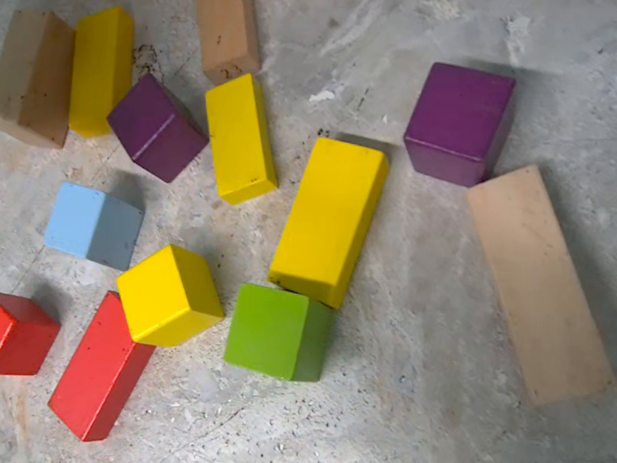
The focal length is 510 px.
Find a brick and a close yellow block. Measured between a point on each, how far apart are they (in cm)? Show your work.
Brick: at (108, 362), depth ≈ 23.5 cm
Close yellow block: at (341, 184), depth ≈ 20.7 cm
Offset across the image ≈ 12.5 cm
Depth offset = 23.5 - 20.7 = 2.8 cm
Total distance = √(offset across the image² + depth offset²) = √(12.5² + 2.8²) = 12.8 cm
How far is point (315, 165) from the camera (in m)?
0.212
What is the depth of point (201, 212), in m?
0.246
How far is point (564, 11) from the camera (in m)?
0.201
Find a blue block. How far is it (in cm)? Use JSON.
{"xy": [93, 228], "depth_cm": 23.2}
